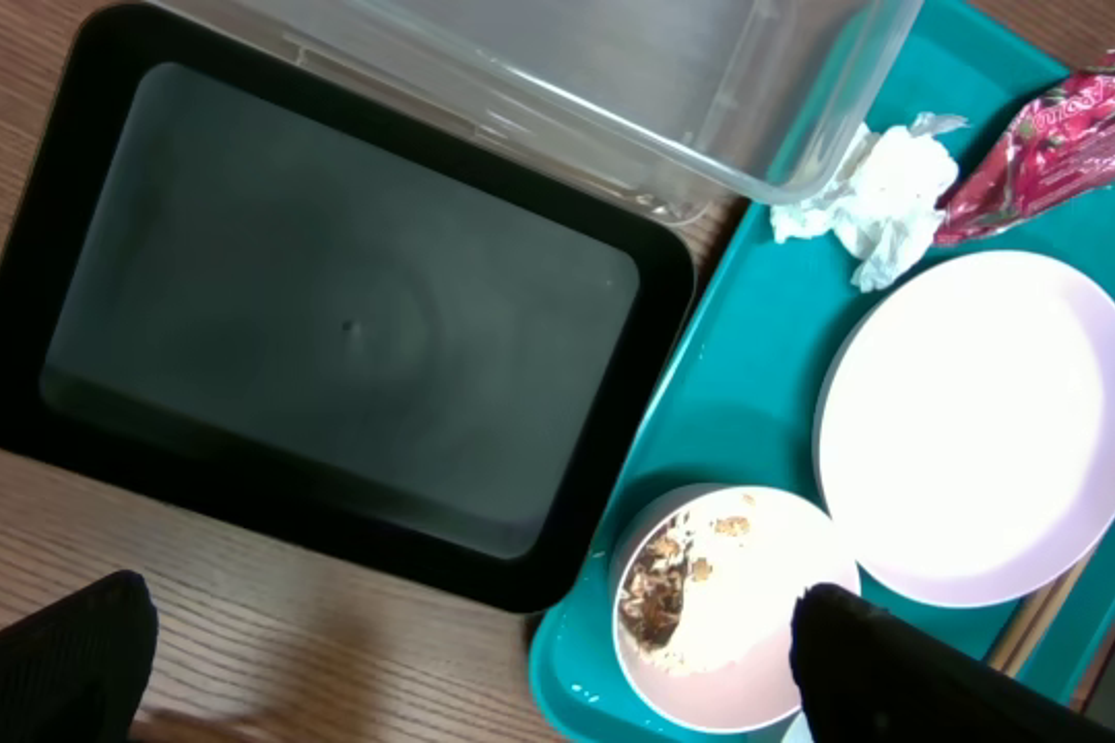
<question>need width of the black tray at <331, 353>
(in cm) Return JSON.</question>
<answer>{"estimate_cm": 19.6}</answer>
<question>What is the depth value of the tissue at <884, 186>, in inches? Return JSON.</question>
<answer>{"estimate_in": 12.2}</answer>
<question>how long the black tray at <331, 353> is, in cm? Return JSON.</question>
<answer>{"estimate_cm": 28.0}</answer>
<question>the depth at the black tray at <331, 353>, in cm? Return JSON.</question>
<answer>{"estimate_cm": 31.7}</answer>
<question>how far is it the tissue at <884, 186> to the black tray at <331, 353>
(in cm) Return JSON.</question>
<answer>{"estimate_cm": 27.1}</answer>
